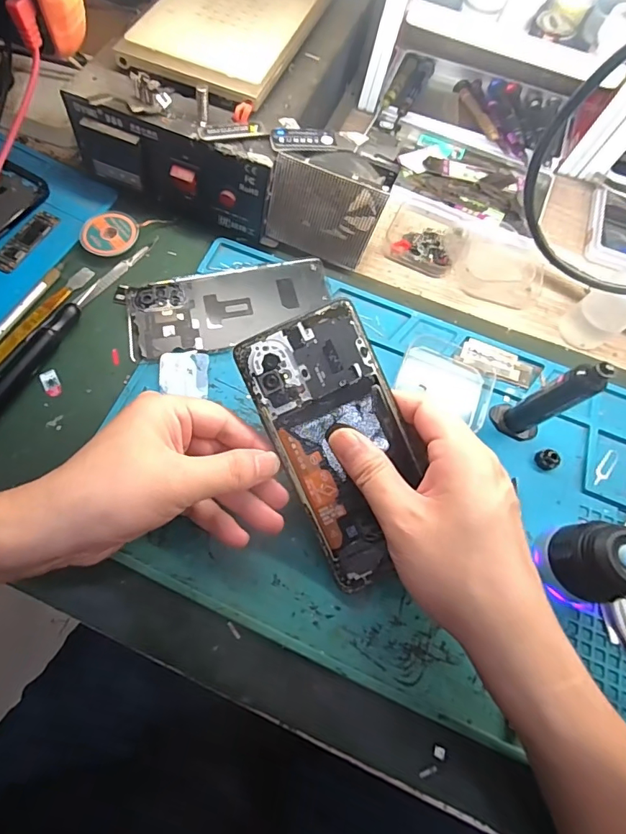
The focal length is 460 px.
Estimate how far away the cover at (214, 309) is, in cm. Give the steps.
Edges: (128, 326), (329, 295)
Physical span across the view: about 15.5 cm
Apparent span = sqrt((329 - 128)^2 + (326 - 295)^2) = 203 px
Distance = focal length * physical span / apparent span = 460 * 15.5 / 203 = 35.1 cm
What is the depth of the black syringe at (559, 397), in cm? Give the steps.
Edges: (495, 427), (614, 371)
Physical span across the view: about 8.1 cm
Apparent span = sqrt((614 - 495)^2 + (427 - 371)^2) = 132 px
Distance = focal length * physical span / apparent span = 460 * 8.1 / 132 = 28.2 cm
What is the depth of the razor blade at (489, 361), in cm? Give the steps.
Edges: (460, 349), (520, 373)
Physical span across the view: about 4.8 cm
Apparent span = sqrt((520 - 460)^2 + (373 - 349)^2) = 65 px
Distance = focal length * physical span / apparent span = 460 * 4.8 / 65 = 34.0 cm
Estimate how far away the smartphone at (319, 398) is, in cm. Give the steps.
Edges: (267, 329), (382, 572)
Physical span across the view: about 15.4 cm
Apparent span = sqrt((382 - 267)^2 + (572 - 329)^2) = 269 px
Distance = focal length * physical span / apparent span = 460 * 15.4 / 269 = 26.3 cm
